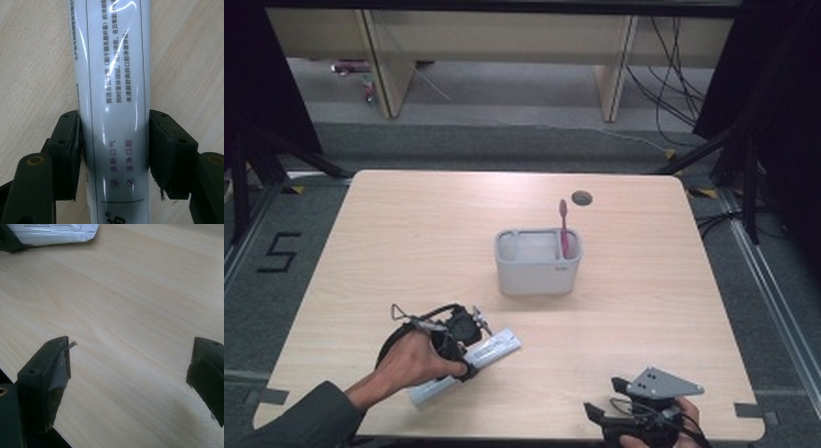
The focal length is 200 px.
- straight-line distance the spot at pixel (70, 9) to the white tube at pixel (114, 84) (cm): 3.5
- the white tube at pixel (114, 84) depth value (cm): 7.7
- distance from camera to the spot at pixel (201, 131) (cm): 11.9
